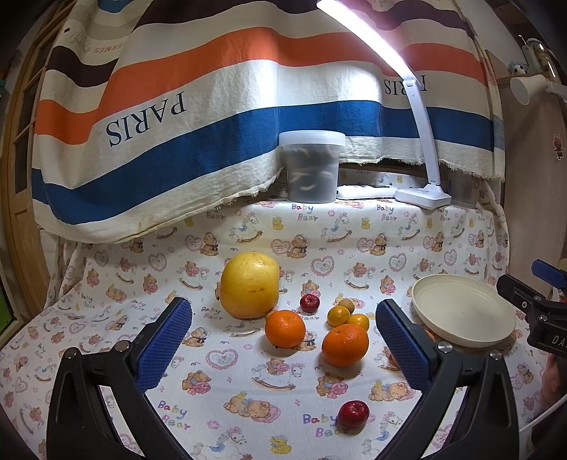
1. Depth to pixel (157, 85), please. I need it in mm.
Its depth is about 212 mm.
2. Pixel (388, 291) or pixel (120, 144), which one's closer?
Pixel (120, 144) is nearer.
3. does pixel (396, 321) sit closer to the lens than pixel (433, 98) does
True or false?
True.
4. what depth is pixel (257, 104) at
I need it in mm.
I'd say 248 mm.
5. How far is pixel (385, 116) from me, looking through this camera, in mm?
Close to 354 mm.
